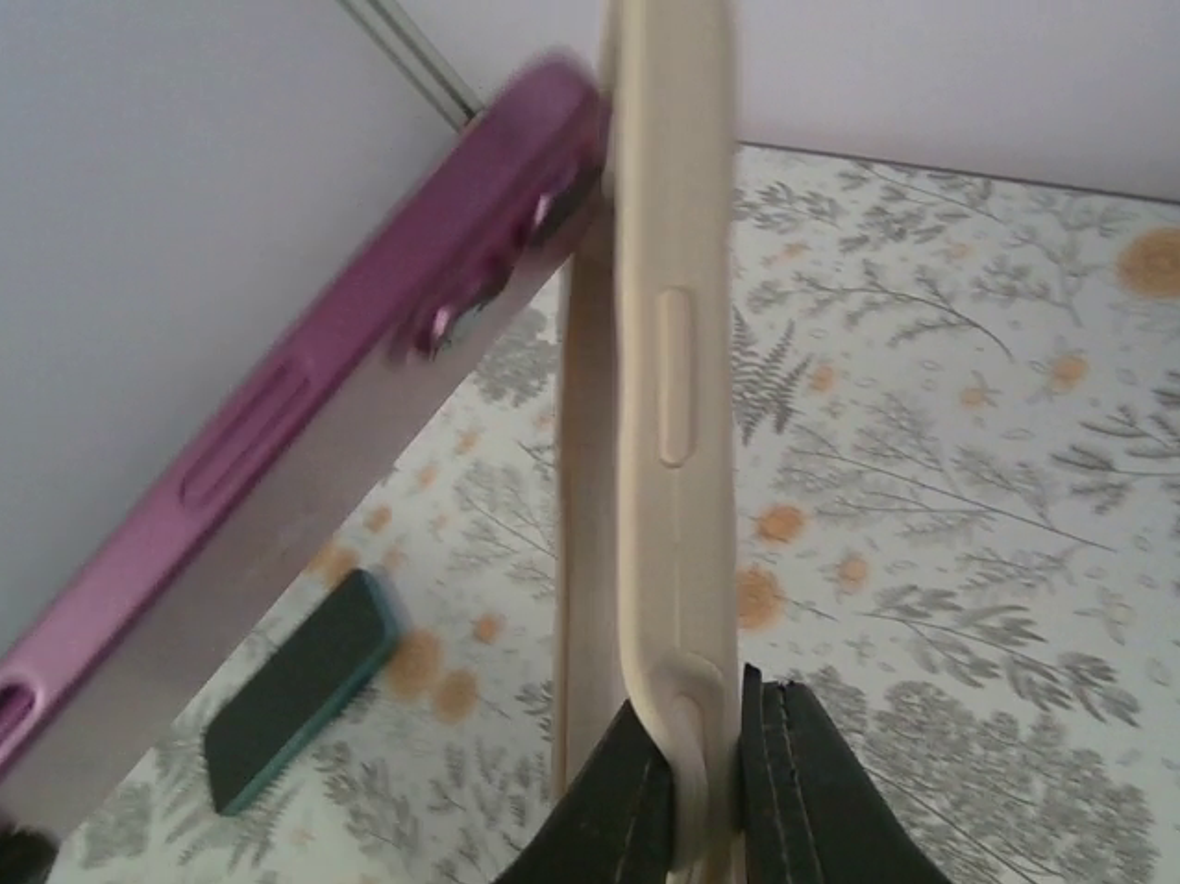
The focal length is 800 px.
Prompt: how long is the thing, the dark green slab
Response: 6.0 inches.

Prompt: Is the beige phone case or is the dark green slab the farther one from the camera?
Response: The dark green slab.

